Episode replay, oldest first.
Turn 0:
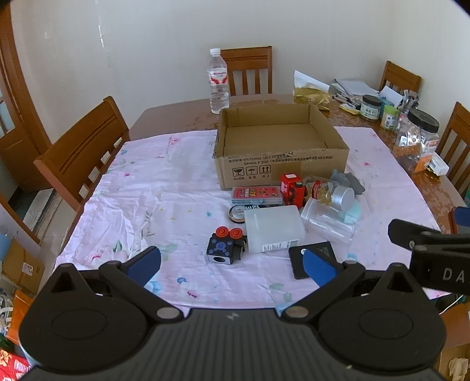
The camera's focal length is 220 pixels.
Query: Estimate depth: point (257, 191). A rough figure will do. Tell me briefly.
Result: 39 centimetres from the camera.
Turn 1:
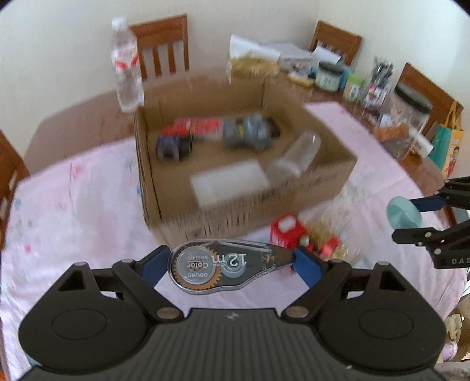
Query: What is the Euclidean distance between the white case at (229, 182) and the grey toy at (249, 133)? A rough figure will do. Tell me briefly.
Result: 10 centimetres
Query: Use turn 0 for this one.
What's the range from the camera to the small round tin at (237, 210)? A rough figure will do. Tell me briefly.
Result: That's 37 centimetres.
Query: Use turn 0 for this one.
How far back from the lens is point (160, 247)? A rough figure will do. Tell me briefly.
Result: About 34 centimetres from the camera.
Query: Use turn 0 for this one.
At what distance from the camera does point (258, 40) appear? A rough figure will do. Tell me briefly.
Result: Roughly 114 centimetres.
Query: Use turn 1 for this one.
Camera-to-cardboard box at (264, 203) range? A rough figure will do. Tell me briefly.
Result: Approximately 22 centimetres.
